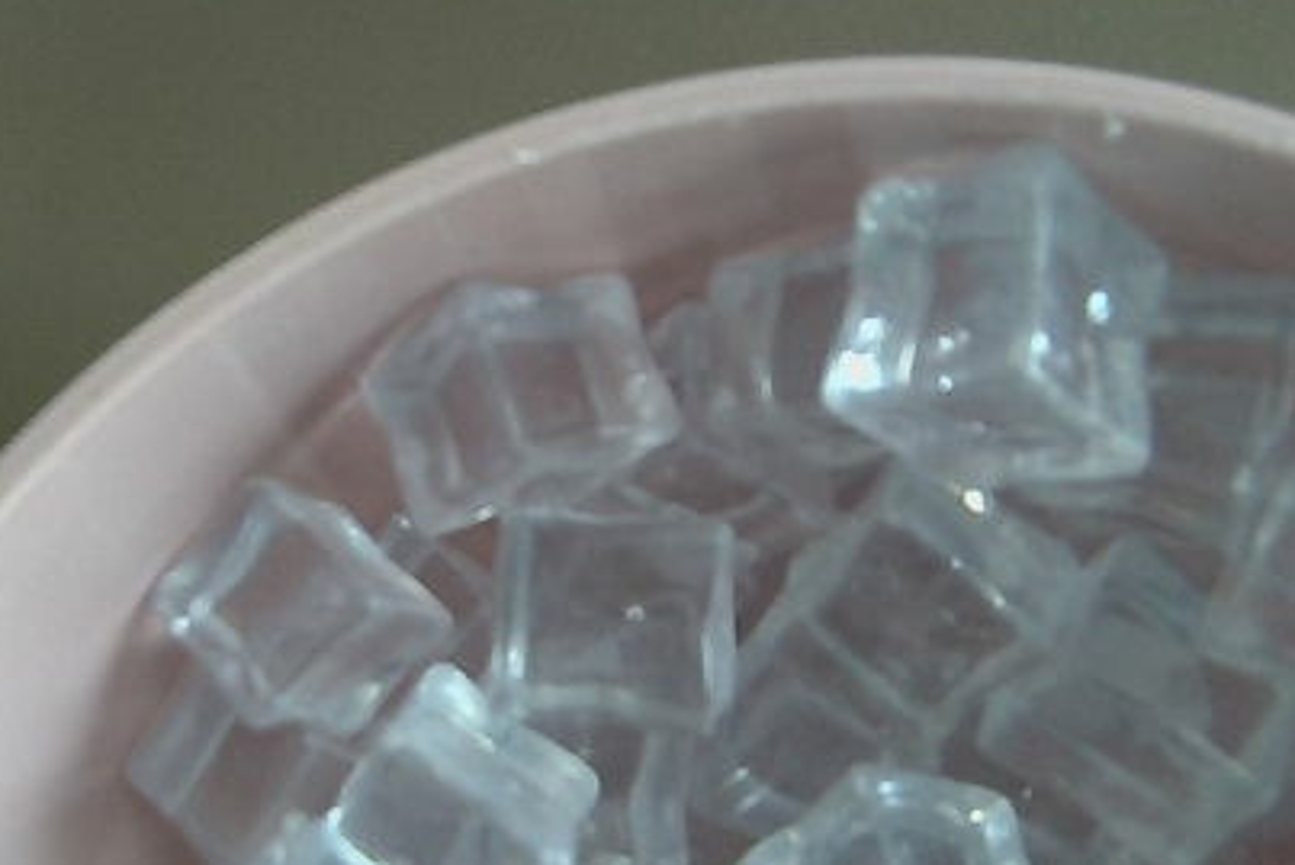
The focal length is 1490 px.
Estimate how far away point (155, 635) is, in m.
0.171
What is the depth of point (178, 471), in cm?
14.9
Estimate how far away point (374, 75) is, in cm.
22.1
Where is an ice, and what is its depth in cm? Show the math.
Pixel: (287, 599)
Opposite edges: (209, 528), (382, 700)
Size in pixels = √((382 - 209)² + (700 - 528)²) = 244 px
Actual size ≈ 2.7 cm
Depth = focal length · actual size / size in pixels = 1490 · 2.7 / 244 = 16.5 cm
